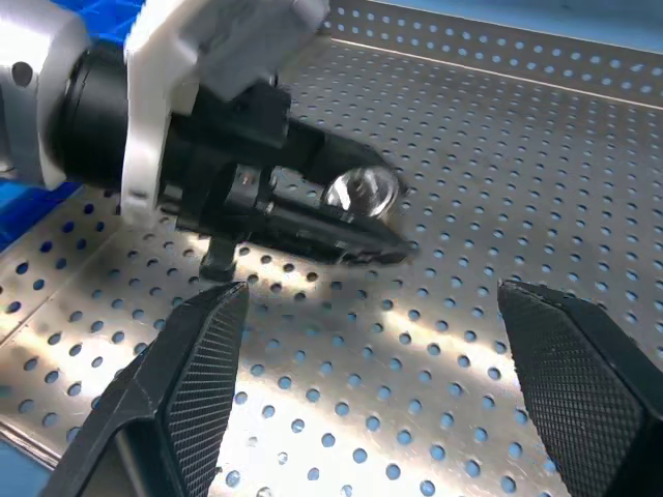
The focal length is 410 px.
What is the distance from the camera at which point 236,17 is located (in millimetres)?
107

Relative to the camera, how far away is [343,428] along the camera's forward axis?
19.4cm

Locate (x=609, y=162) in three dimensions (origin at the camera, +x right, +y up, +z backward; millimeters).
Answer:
(223, 68, -317)

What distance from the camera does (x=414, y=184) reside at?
0.298 m

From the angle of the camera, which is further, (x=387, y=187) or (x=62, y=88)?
(x=387, y=187)

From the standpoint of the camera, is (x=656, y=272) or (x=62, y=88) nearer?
(x=62, y=88)

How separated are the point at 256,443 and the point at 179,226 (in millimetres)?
106

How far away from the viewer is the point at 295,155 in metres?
0.200

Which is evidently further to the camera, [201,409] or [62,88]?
[62,88]

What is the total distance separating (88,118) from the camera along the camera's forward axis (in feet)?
0.438

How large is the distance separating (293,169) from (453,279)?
0.386ft

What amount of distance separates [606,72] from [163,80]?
1.325 ft

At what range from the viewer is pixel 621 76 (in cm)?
36.1

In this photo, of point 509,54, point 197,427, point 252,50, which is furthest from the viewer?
point 509,54

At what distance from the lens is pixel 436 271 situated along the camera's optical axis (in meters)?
0.249

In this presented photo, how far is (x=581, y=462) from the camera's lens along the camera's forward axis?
6.9 centimetres

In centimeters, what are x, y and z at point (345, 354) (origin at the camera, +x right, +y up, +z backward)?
(1.0, -5.6, -21.5)

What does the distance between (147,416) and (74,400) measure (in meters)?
0.180

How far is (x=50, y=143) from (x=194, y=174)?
4.7 centimetres

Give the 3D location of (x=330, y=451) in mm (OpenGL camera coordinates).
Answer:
(2, -94, -187)

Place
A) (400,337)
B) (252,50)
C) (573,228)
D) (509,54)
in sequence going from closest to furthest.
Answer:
(252,50) → (400,337) → (573,228) → (509,54)

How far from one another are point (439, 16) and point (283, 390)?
1.204 feet

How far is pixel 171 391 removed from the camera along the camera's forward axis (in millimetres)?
62
